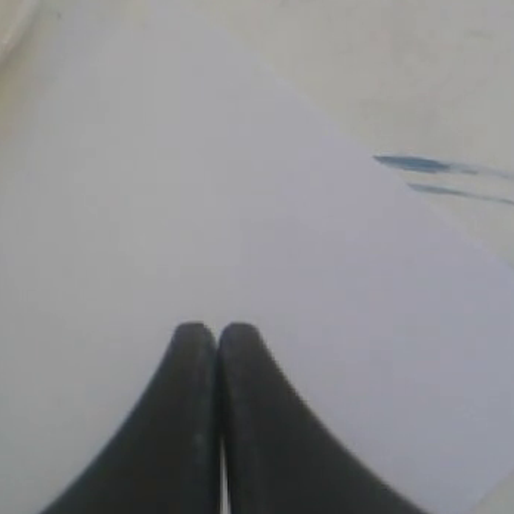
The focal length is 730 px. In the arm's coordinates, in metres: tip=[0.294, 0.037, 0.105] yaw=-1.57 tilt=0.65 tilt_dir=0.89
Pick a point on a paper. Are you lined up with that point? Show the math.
Paper: at (163, 189)
Going straight down, the gripper lands at: (370, 321)
Gap right in the image: about -0.069 m
Gap up in the image: about 0.036 m
Image right, in the arm's axes = (cos(yaw), sin(yaw)) = (cos(-1.57), sin(-1.57)) = (0.001, -1.000)
Image up, in the arm's axes = (-sin(yaw), cos(yaw)) = (1.000, 0.001)
Move = gap right * image right + gap up * image up = -0.069 * (0.001, -1.000) + 0.036 * (1.000, 0.001) = (0.036, 0.069) m
Goal = tip + move = (0.294, 0.037) + (0.036, 0.069) = (0.330, 0.106) m
Distance to move = sqrt(0.036^2 + 0.069^2) = 0.078 m
Lined up (within 0.02 m)? 0.078 >= 0.02, so no
